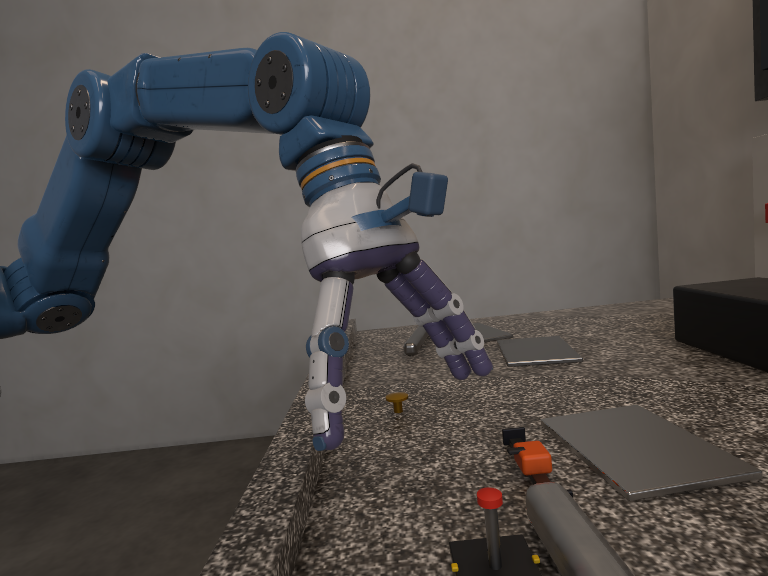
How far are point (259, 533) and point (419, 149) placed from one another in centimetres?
279.2

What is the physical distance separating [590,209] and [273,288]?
2.192 meters

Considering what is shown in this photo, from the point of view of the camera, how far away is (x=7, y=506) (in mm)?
2677

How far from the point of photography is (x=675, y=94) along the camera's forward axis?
2775 mm

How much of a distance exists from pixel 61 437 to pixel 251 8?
3.170 metres

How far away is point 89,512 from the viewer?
2514mm

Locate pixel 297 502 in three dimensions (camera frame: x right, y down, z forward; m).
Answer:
(-0.127, 0.314, 0.689)

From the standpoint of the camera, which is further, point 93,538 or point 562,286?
point 562,286

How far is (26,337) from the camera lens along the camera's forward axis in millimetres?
3207

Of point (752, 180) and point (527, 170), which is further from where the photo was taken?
point (527, 170)

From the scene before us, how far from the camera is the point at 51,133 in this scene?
306.6 cm

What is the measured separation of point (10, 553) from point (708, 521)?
2.868 meters

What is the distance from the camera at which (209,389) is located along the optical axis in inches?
128.04

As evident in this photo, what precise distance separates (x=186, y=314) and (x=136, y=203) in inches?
31.59

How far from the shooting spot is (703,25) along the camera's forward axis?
98.05 inches

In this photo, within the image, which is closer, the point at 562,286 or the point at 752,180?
the point at 752,180

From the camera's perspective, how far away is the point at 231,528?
634mm

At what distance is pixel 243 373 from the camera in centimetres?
324.2

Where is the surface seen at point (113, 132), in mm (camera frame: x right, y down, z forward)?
(-292, -168, 507)

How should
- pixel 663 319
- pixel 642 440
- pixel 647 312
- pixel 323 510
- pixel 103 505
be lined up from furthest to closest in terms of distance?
pixel 103 505 > pixel 647 312 > pixel 663 319 > pixel 642 440 > pixel 323 510

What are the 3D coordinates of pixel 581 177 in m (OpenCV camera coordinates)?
(1.309, -0.732, 3.114)

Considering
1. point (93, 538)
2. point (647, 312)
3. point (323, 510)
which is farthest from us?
point (93, 538)

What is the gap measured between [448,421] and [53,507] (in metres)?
2.676
